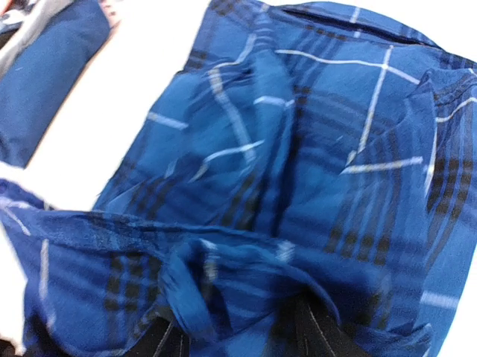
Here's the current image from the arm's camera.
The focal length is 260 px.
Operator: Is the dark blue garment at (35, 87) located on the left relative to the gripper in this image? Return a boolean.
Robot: true
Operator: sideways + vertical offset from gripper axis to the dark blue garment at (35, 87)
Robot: left: 28.0 centimeters; up: 9.3 centimeters
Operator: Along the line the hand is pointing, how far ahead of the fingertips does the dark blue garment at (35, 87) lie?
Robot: around 22.2 centimeters
